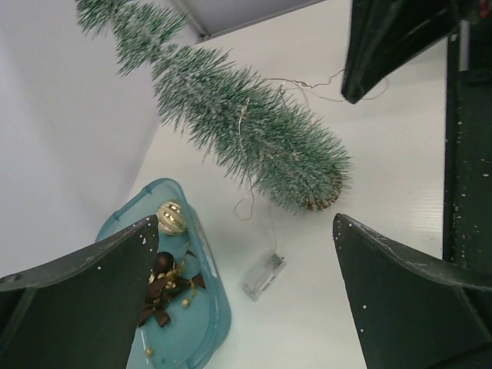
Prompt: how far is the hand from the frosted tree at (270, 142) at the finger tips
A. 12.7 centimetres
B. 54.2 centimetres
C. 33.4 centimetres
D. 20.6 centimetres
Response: D

